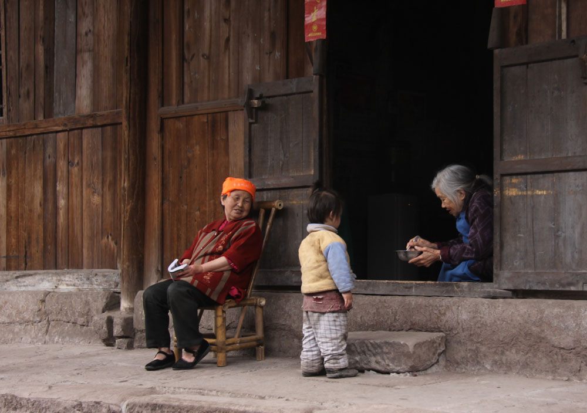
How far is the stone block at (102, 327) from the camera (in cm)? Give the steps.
Opposite edges: (104, 313), (106, 346)
Physical span ≈ 27.0 cm
Span in pixels = √((106 − 104)² + (346 − 313)²) = 33 px
Focal length ≈ 1510 px
Depth = focal length × physical span ÷ span in pixels = 1510 × 27.0 ÷ 33 = 1235.5 cm
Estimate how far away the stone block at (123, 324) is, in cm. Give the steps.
Opposite edges: (123, 311), (123, 338)
Physical span ≈ 21.0 cm
Span in pixels = 338 − 311 = 27 px
Depth = focal length × physical span ÷ span in pixels = 1510 × 21.0 ÷ 27 = 1174.4 cm
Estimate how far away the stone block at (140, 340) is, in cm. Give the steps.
Opposite edges: (143, 329), (143, 348)
Physical span ≈ 14.8 cm
Span in pixels = 348 − 329 = 19 px
Depth = focal length × physical span ÷ span in pixels = 1510 × 14.8 ÷ 19 = 1176.2 cm
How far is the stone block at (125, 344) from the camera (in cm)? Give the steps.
Opposite edges: (114, 343), (133, 343)
Physical span ≈ 15.0 cm
Span in pixels = 133 − 114 = 19 px
Depth = focal length × physical span ÷ span in pixels = 1510 × 15.0 ÷ 19 = 1192.1 cm
